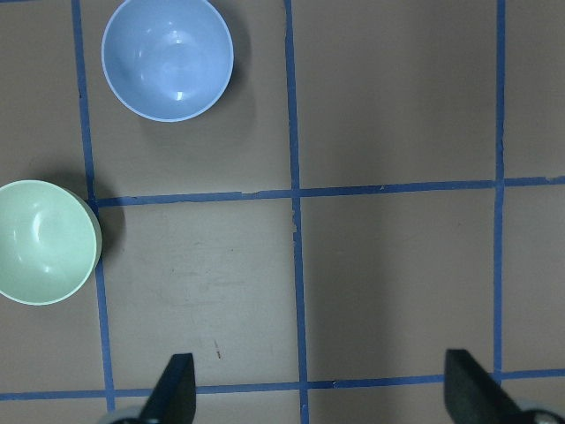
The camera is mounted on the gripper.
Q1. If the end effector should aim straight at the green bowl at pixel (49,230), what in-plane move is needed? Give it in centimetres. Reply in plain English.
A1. To aim the arm at the green bowl at pixel (49,230), jog it 29.3 centimeters left and 0.1 centimeters up.

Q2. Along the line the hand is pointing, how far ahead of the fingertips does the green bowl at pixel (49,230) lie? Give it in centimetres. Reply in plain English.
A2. Along the gripper's pointing direction, the green bowl at pixel (49,230) lies ahead of the fingertips by 32.3 centimeters.

